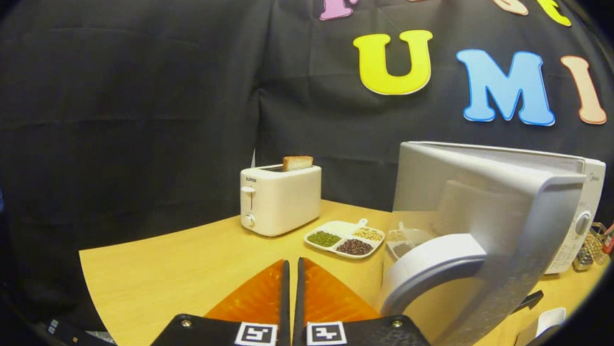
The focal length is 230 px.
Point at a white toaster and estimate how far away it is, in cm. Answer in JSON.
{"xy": [280, 198], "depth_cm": 51.9}
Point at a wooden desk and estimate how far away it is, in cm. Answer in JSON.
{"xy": [169, 274], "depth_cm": 35.1}
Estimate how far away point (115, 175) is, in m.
0.623
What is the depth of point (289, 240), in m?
0.521
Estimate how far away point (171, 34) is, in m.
0.675
